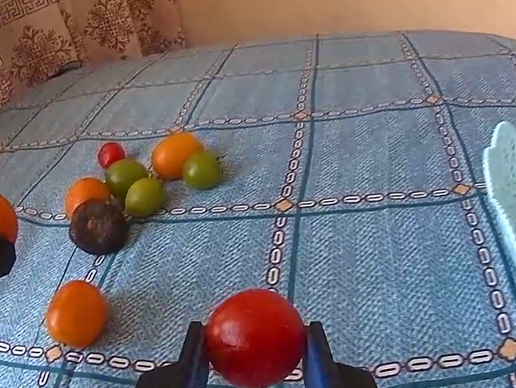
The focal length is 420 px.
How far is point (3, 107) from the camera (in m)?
0.60
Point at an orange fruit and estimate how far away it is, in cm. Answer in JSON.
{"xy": [77, 314], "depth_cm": 23.0}
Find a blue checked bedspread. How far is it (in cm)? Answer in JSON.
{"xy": [349, 204], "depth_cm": 29.6}
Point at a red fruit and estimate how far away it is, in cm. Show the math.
Pixel: (254, 336)
Edges: (219, 373), (289, 303)
Size in pixels = √((289 − 219)² + (373 − 303)²) = 99 px
Actual size ≈ 2.8 cm
Distance = focal length × actual size / size in pixels = 420 × 2.8 / 99 = 11.9 cm
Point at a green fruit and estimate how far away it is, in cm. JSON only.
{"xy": [201, 173], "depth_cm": 33.0}
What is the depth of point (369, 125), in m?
0.37
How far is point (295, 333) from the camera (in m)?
0.11
